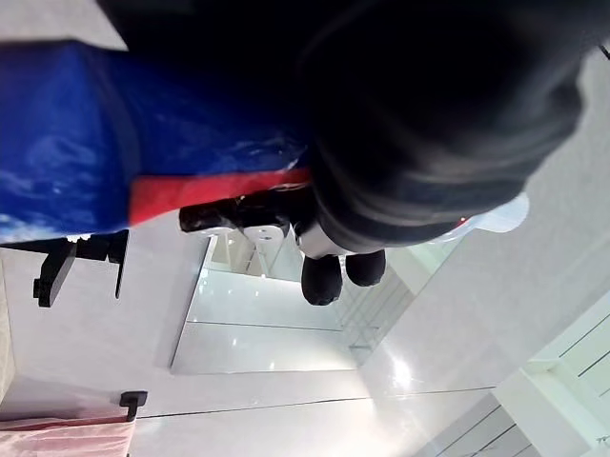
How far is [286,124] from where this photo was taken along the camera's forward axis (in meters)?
0.067

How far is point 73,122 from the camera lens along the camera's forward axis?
0.055 m

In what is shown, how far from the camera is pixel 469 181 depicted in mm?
66

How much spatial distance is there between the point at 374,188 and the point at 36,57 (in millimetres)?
66

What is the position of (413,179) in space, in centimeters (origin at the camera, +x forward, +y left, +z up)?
(6.3, -2.1, 1.3)

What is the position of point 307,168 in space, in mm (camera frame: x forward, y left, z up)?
(77, 2, 19)

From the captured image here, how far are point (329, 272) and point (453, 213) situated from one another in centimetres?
7.3

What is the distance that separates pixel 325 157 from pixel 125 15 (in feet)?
0.164

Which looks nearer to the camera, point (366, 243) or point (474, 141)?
point (474, 141)

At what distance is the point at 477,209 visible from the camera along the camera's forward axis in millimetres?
77

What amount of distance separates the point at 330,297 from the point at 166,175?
0.334 ft

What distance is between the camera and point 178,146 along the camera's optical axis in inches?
2.43

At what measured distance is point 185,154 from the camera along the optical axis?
0.207ft

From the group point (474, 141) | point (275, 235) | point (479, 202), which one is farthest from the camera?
point (275, 235)

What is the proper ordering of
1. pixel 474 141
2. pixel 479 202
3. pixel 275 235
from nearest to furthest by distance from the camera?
1. pixel 474 141
2. pixel 479 202
3. pixel 275 235

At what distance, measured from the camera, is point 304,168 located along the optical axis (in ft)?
0.253

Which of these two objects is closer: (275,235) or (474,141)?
(474,141)

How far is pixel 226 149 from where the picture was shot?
66 millimetres

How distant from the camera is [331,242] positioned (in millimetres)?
103

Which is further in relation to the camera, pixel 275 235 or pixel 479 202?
pixel 275 235

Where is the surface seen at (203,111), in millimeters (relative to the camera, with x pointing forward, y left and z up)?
(61, 23, 27)

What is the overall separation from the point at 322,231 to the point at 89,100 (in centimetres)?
6.4

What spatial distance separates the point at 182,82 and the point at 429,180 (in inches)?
2.20
